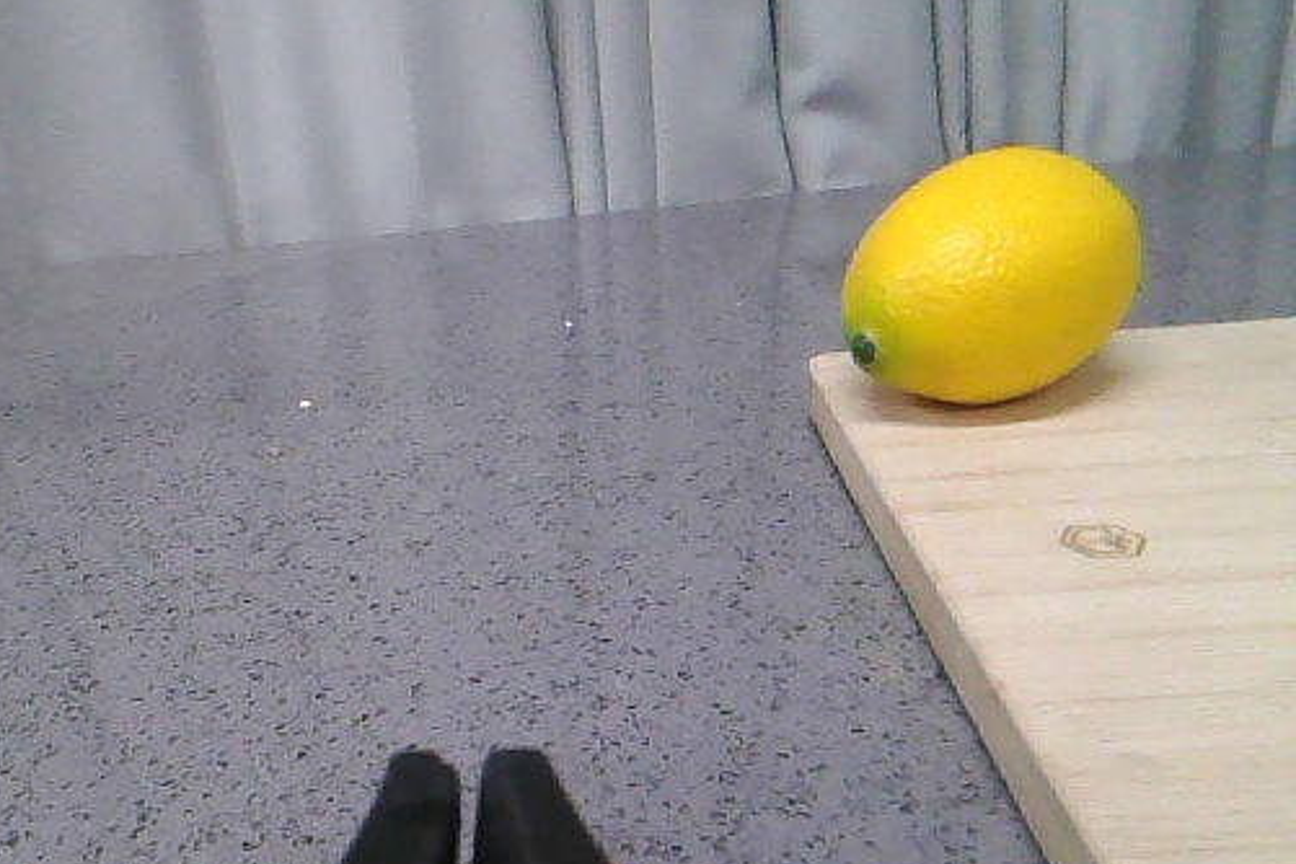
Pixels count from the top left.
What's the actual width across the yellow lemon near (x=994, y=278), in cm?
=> 7.5
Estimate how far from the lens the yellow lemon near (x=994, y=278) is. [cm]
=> 32.8
